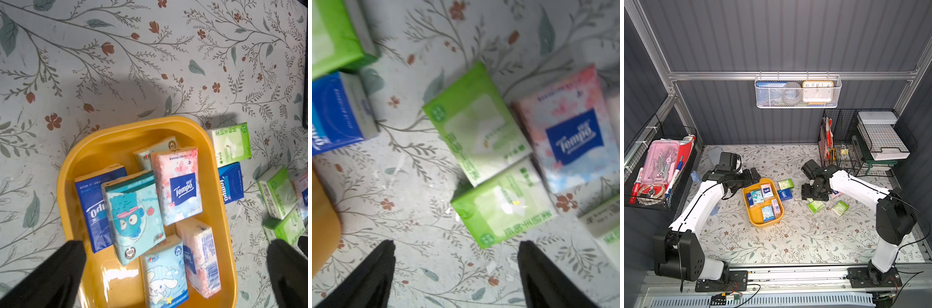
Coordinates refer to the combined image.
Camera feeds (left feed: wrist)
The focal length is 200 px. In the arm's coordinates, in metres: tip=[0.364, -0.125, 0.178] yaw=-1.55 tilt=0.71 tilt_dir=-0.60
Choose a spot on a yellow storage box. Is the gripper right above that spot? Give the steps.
Yellow storage box: pixel (75, 157)
Spot straight below the gripper: (125, 206)
Gap right in the image ≈ -0.043 m
Gap up in the image ≈ 0.042 m
Image right, in the arm's axes = (cos(yaw), sin(yaw)) = (cos(-1.55), sin(-1.55)) = (0.021, -1.000)
Image up, in the arm's axes = (-sin(yaw), cos(yaw)) = (1.000, 0.021)
Move = gap right × image right + gap up × image up = -0.043 × (0.021, -1.000) + 0.042 × (1.000, 0.021) = (0.041, 0.044) m
Target = tip + move = (0.364, -0.125) + (0.041, 0.044) = (0.405, -0.081) m
Length of the move = √(0.041² + 0.044²) = 0.060 m
Lined up (within 0.02 m)? 0.060 ≥ 0.02, so no
